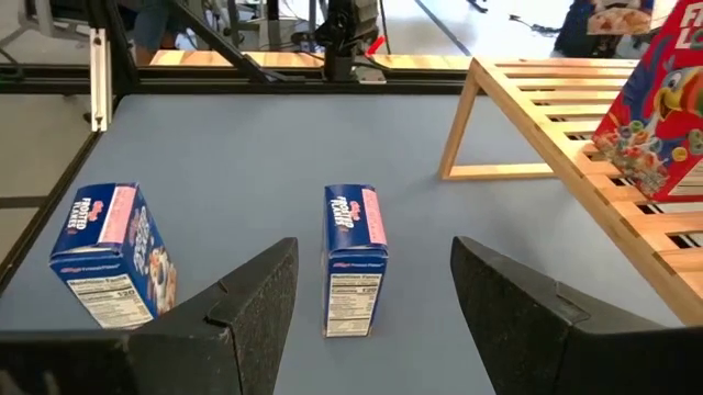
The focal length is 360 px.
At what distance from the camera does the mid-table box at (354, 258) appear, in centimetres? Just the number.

24.3

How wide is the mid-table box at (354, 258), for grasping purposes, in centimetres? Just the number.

4.2

